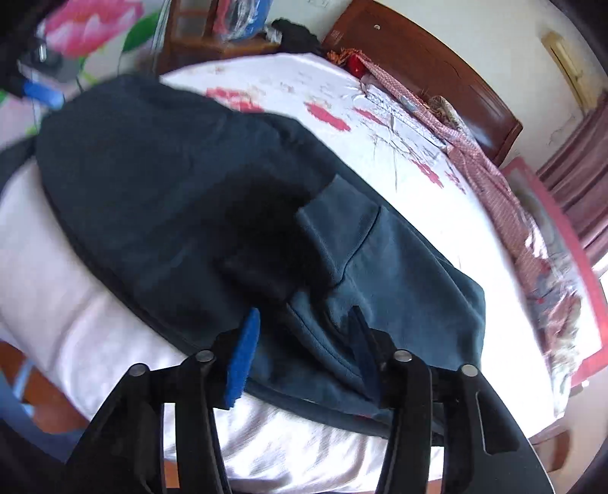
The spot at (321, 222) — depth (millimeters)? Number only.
170
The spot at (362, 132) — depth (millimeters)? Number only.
457
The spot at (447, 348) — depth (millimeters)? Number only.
191
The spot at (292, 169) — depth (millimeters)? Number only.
243
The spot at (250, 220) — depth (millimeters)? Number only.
188
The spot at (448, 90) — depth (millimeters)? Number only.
1245
